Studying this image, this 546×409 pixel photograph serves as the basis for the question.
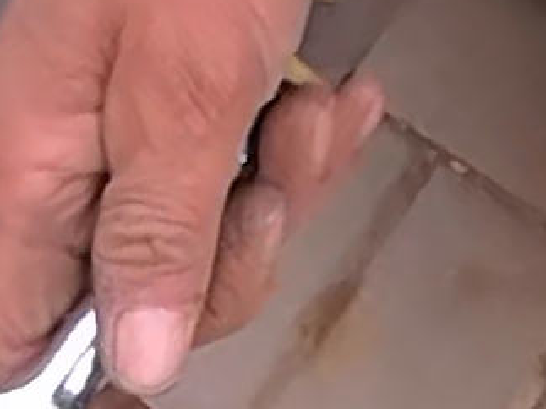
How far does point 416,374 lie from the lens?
60.0 cm

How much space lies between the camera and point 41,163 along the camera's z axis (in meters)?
0.23

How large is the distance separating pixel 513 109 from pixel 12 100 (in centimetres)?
42.3

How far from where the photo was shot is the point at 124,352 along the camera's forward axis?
23.9 centimetres

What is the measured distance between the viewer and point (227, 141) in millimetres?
237

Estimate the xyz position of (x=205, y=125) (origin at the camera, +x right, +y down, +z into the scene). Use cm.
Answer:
(-1.2, -1.4, 23.2)

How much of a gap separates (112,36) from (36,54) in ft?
0.05

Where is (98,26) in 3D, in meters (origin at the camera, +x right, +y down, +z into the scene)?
(-0.032, -0.033, 0.228)

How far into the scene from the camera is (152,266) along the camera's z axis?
0.24 meters

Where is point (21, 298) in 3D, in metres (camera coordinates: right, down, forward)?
(-0.050, 0.019, 0.246)

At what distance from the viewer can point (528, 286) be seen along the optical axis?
61.5 cm

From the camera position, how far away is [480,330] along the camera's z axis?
1.992 feet

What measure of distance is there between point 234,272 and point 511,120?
39.3cm

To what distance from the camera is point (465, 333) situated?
60.7 cm

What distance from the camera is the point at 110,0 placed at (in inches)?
8.86
